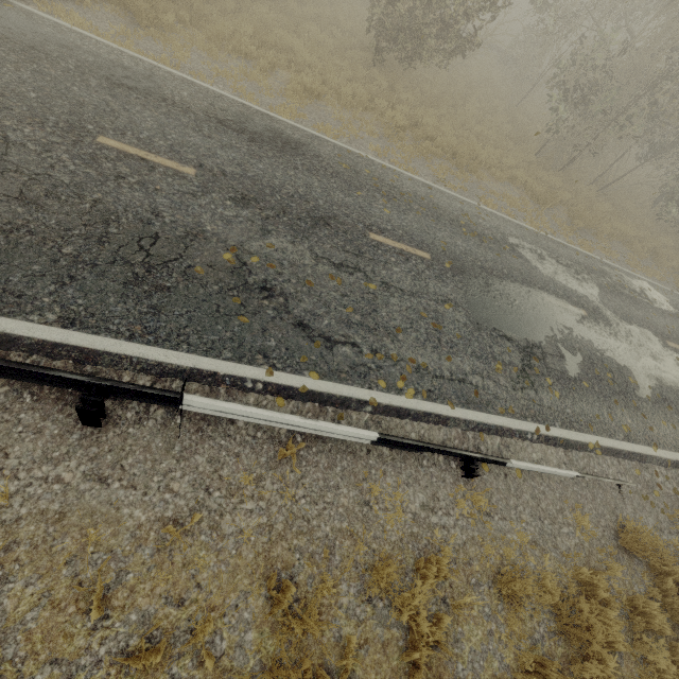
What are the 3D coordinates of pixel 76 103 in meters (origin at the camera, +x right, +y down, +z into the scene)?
(-4.51, -4.06, 5.83)

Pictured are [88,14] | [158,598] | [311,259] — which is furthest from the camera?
[88,14]

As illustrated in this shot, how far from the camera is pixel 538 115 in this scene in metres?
22.0

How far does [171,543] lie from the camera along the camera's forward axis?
3.42 m

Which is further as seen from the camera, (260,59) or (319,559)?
(260,59)

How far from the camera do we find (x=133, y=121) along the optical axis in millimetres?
6152

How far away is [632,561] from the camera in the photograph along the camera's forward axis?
5594mm

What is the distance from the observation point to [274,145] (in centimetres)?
762

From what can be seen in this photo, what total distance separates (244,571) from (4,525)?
7.20ft

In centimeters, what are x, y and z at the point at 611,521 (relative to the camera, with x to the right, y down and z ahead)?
(472, 315, 589)

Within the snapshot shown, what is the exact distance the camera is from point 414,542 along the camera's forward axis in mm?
4367

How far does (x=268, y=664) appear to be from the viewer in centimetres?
322

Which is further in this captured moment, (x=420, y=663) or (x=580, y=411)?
(x=580, y=411)

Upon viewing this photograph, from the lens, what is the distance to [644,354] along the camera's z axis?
30.1 feet

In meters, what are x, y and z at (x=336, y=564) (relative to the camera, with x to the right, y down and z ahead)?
(-0.03, 2.58, 3.89)

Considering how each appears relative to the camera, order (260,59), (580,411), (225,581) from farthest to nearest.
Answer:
(260,59), (580,411), (225,581)

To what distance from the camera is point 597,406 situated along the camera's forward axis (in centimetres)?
718

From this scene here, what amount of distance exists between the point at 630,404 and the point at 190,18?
15606 mm

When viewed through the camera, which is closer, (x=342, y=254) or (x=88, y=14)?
(x=342, y=254)

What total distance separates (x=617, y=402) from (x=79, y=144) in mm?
11396

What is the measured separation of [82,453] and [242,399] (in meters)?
1.72

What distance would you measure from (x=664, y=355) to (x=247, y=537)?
11954 millimetres

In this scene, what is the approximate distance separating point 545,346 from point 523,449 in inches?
109
